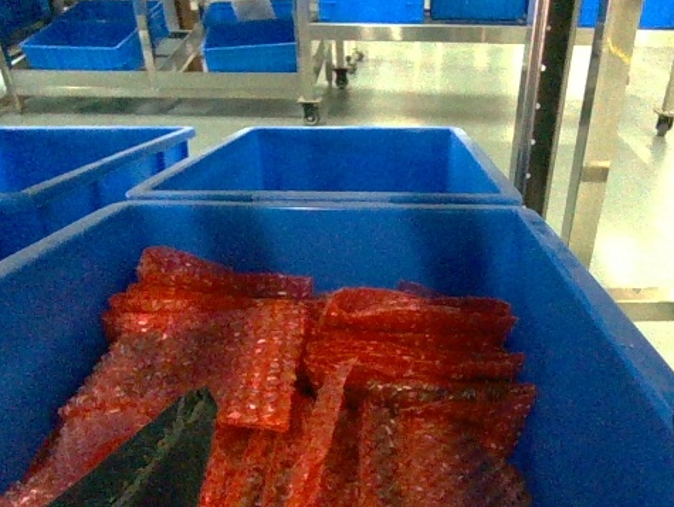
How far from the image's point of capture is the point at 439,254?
0.48 meters

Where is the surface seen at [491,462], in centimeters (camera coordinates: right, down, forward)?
(9.7, 13.1, 34.3)

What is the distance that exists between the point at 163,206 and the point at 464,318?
26.1 centimetres

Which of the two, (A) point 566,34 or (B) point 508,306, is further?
(A) point 566,34

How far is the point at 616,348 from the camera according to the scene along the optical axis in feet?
0.77

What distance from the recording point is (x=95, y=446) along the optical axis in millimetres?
299

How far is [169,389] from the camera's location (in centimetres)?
34.7

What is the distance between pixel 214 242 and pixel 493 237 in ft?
0.76

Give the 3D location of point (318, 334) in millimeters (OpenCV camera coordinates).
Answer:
(-12, 56, 395)

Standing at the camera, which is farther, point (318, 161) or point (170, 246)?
point (318, 161)

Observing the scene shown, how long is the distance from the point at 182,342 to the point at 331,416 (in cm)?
13.0

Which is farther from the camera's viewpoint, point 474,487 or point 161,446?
point 474,487

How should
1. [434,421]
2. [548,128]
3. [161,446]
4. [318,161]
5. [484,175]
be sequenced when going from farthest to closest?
[318,161]
[548,128]
[484,175]
[434,421]
[161,446]

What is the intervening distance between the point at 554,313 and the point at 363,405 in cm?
12.9

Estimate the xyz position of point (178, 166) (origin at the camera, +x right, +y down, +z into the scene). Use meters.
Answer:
(-0.167, -0.091, 0.627)

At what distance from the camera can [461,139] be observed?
795 millimetres

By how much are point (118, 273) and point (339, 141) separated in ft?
1.74

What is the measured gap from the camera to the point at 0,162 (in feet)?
3.22

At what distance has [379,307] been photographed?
1.283 feet

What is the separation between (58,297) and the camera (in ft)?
1.25

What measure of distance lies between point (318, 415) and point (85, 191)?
0.43 m

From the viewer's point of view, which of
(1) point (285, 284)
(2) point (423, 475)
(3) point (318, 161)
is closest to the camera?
(2) point (423, 475)

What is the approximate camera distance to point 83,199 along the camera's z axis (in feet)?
2.04
